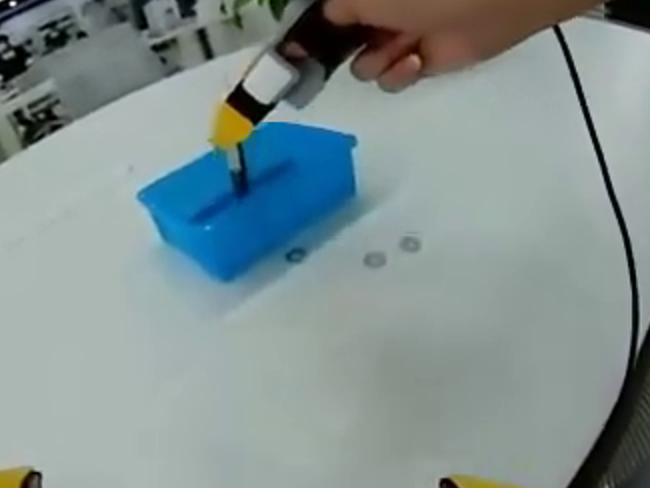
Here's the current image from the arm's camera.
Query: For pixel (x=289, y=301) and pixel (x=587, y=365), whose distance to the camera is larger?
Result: pixel (x=289, y=301)
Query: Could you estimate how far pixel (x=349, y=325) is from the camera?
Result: 26.4 centimetres
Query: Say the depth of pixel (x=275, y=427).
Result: 21.2 centimetres
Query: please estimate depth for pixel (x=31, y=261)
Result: 39.2 centimetres
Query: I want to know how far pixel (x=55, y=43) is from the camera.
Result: 384.8 centimetres
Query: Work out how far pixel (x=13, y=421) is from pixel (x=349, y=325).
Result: 25.0 centimetres
